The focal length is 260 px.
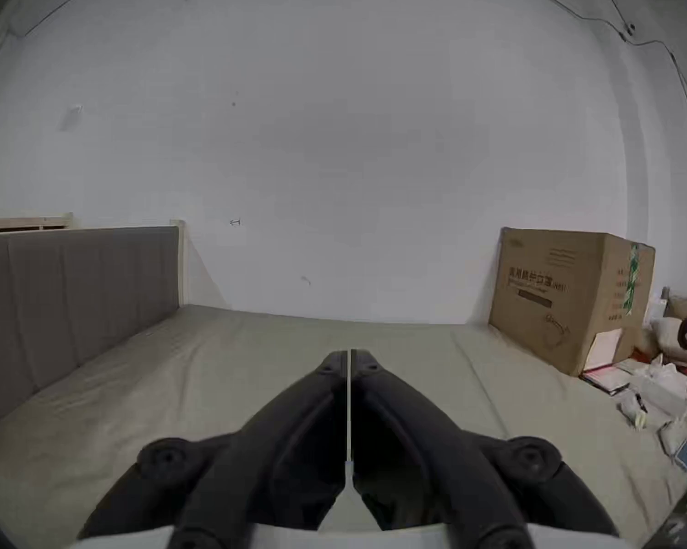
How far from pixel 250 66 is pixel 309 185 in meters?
0.691

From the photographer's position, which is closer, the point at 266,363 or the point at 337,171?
the point at 266,363

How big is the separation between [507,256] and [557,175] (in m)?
0.621

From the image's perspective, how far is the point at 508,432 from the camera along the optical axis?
1.446 ft

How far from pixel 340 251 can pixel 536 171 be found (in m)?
1.138

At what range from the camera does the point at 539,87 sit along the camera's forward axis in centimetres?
97.2

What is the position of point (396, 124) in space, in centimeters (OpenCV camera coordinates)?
(23.6, -66.5, 101.7)

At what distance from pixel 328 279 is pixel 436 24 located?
4.936 ft

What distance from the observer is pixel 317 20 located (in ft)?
2.895

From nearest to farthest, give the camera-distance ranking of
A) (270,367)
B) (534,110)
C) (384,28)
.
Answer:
(270,367) < (384,28) < (534,110)

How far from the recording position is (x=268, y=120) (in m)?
0.984

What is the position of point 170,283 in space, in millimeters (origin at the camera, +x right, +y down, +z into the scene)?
(-732, 56, 952)

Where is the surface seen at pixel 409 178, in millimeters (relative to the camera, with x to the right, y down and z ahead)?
(289, -418, 1068)

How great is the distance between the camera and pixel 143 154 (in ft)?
3.152

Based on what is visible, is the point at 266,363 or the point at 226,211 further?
the point at 226,211

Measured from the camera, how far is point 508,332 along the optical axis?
1.050m

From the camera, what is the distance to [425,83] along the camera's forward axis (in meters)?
0.979

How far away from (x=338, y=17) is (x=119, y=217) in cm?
155.2

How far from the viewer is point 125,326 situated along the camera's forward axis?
25.84 inches

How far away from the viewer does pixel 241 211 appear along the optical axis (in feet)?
3.456

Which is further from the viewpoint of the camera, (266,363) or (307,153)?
(307,153)

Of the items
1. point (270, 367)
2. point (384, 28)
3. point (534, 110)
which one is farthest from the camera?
point (534, 110)

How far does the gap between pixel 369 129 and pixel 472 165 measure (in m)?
0.522
